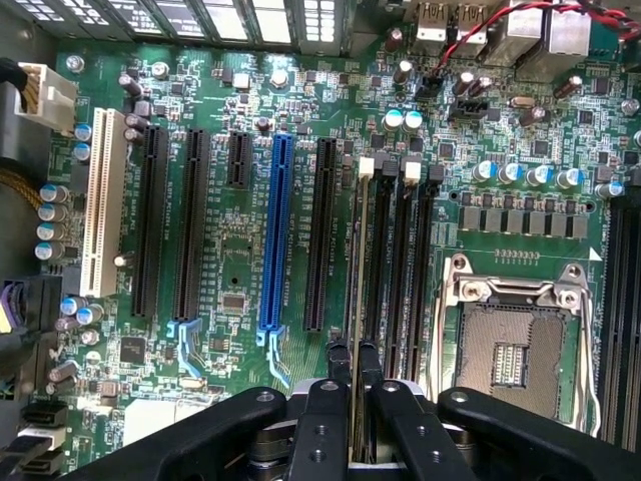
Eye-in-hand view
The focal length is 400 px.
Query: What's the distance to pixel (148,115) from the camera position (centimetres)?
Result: It's about 18.9 centimeters away.
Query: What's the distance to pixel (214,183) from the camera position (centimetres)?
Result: The camera is 19.1 centimeters from pixel (214,183).
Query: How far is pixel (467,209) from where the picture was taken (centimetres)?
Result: 18.4 centimeters, roughly.
